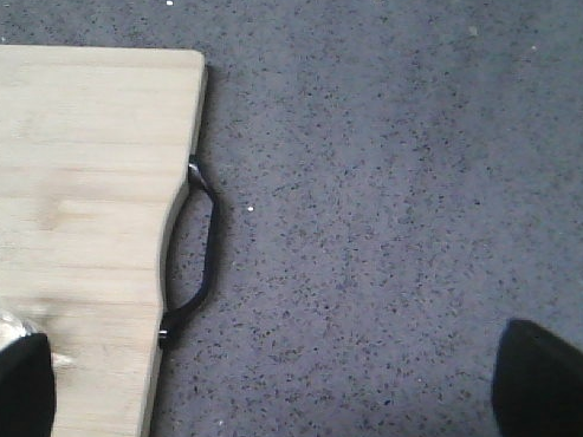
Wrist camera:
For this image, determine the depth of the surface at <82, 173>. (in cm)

32.4 centimetres.

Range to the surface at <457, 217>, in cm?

32.7 centimetres.

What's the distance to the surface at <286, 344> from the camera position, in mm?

290 millimetres.

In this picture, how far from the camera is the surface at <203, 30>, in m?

0.405 metres.

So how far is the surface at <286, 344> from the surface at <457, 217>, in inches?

4.7 inches.

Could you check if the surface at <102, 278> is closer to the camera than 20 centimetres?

Nope.

